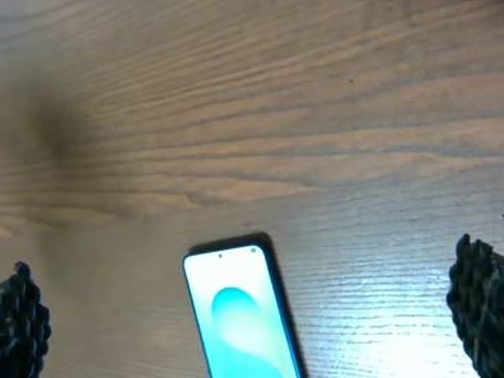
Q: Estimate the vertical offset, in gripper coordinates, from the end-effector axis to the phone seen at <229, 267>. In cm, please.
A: down: 13 centimeters
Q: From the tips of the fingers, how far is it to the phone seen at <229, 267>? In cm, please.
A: 21 centimeters
